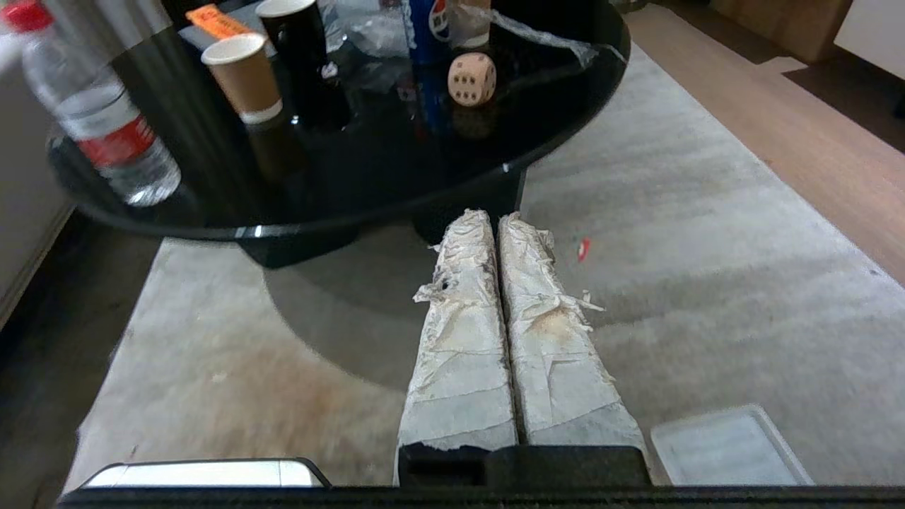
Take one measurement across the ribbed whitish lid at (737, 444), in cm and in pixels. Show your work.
Real size ≈ 19.3 cm
Opposite edges: (654, 446), (788, 444)
Size in pixels = √((788 - 654)² + (446 - 444)²) = 134 px
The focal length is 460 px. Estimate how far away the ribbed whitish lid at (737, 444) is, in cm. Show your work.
Distance = focal length × real size / size in pixels = 460 × 19.3 / 134 = 66.3 cm
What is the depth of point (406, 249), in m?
1.03
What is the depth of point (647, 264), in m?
0.92
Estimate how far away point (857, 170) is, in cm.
107.6
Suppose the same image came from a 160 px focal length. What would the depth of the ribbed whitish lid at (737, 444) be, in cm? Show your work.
Distance = focal length × real size / size in pixels = 160 × 19.3 / 134 = 23.0 cm
